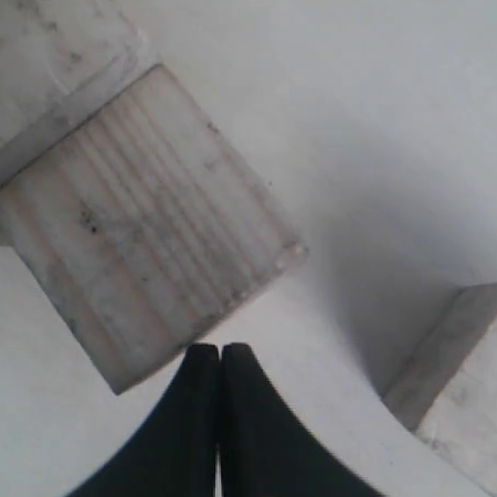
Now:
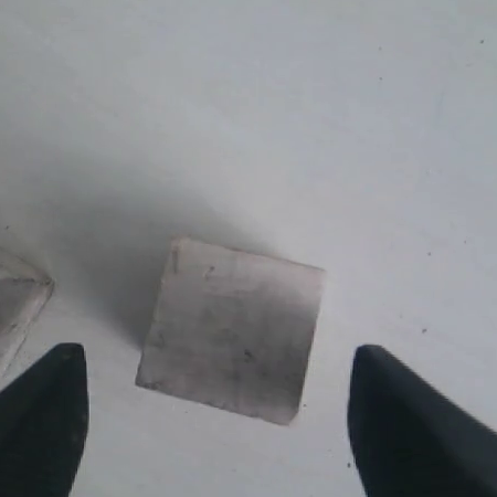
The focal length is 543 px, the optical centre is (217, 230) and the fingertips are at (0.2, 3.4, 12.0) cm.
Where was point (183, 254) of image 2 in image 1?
out of view
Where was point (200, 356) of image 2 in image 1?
out of view
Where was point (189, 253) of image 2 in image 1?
out of view
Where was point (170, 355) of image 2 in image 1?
[469, 418]
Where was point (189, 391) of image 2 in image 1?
[475, 471]
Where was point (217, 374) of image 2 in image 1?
out of view
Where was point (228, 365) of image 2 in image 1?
out of view
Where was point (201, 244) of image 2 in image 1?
out of view
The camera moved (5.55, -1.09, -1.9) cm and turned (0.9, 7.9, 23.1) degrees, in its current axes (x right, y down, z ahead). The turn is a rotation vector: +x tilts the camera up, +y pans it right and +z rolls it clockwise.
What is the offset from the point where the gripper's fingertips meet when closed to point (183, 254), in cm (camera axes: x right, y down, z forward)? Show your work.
In image 1: out of view, so can't triangulate
Depth by eye ~ 13.4 cm
Right of the camera = (x - centre x) * depth / focal length = (183 - 217) * 13.4 / 543 = -0.8 cm
Down from the camera = (y - centre y) * depth / focal length = (254 - 230) * 13.4 / 543 = 0.6 cm
From the fingertips = (right, down, depth) - fingertips = (-0.8, 0.6, 13.4) - (0.2, 3.4, 12.0) = (-1.0, -2.8, 1.4) cm
Between the fingers? no
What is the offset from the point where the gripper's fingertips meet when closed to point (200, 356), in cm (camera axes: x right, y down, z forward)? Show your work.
In image 1: out of view, so can't triangulate
Depth by eye ~ 13.0 cm
Right of the camera = (x - centre x) * depth / focal length = (200 - 217) * 13.0 / 543 = -0.4 cm
Down from the camera = (y - centre y) * depth / focal length = (356 - 230) * 13.0 / 543 = 3.0 cm
From the fingertips = (right, down, depth) - fingertips = (-0.4, 3.0, 13.0) - (0.2, 3.4, 12.0) = (-0.6, -0.4, 1.0) cm
Between the fingers? maybe
